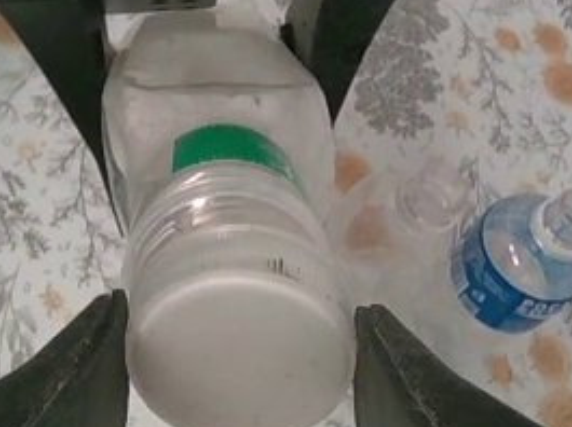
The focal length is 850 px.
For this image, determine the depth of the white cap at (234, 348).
14.1 cm
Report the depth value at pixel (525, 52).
65.5 cm
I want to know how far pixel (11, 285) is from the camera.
47.5 cm
